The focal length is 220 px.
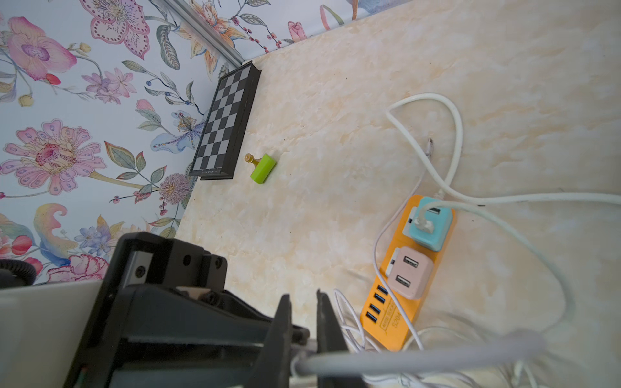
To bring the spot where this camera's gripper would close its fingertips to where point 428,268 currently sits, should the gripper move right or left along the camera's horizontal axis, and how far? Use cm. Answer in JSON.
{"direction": "right", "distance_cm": 11.6}

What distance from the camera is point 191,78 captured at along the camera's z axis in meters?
0.67

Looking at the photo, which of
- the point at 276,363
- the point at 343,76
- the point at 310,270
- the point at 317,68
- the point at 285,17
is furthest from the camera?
the point at 285,17

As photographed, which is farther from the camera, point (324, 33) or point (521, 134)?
point (324, 33)

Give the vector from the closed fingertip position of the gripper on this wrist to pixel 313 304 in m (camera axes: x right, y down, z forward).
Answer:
(0.015, 0.112, 0.225)

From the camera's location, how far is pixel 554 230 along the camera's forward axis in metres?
0.21

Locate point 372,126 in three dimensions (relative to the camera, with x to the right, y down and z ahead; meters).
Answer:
(0.114, -0.092, 0.358)

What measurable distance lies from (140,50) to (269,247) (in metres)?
0.59

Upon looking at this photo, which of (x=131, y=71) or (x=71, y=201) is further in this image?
(x=131, y=71)

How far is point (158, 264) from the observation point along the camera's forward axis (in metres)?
0.12

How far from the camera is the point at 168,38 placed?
24.23 inches

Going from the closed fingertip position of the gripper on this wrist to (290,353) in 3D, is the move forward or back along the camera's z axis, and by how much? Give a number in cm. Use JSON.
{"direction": "back", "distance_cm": 3.1}

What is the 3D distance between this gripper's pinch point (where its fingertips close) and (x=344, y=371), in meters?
0.04

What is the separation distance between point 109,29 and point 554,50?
828 millimetres

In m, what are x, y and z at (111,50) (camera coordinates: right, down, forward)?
(-0.468, -0.307, 0.527)

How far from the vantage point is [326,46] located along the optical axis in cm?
49.1

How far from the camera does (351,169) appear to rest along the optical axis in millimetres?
356

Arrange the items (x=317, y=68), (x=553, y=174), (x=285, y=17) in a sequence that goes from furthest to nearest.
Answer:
(x=285, y=17) → (x=317, y=68) → (x=553, y=174)

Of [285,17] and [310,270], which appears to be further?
[285,17]

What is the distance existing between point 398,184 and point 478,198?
0.09m

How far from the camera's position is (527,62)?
0.854 ft

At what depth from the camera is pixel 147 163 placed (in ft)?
2.01

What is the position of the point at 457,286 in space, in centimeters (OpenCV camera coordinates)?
(16.7, 10.2, 23.5)

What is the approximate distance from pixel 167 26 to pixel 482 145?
0.79 m

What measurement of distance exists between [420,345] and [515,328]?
0.09 metres

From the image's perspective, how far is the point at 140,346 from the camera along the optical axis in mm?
94

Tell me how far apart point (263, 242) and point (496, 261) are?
340 millimetres
